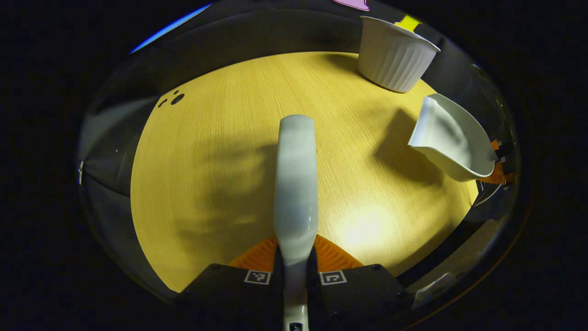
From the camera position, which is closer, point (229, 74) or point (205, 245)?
point (205, 245)

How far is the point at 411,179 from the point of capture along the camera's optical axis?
15.8cm

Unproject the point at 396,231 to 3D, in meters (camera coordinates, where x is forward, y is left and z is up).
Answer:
(0.137, -0.131, -0.092)

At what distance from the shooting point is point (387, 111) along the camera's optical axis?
0.636 feet

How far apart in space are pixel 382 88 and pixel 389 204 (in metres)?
0.252

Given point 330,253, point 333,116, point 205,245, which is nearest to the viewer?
point 330,253

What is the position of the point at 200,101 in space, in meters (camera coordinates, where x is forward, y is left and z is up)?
(0.210, 0.175, 0.143)

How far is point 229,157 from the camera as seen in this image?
0.171 m

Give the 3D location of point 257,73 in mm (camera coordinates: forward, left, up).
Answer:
(231, 71, 216)

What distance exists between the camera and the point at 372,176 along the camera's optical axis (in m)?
0.162

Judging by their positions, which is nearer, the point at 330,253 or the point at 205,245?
the point at 330,253

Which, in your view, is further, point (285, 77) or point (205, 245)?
point (285, 77)

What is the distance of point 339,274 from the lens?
0.204 feet

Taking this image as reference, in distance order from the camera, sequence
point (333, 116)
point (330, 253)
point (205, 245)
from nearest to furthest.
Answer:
point (330, 253)
point (205, 245)
point (333, 116)

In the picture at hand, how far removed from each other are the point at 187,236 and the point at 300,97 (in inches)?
11.03

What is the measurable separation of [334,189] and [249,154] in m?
0.111

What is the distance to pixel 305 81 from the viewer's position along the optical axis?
0.708ft

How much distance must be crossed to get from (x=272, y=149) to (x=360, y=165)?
110 millimetres

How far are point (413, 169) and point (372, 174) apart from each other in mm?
77

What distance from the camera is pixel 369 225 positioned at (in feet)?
0.468

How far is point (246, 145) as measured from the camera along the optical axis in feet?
0.578

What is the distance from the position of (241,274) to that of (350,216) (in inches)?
5.07

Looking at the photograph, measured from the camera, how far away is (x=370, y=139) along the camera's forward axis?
0.177 metres
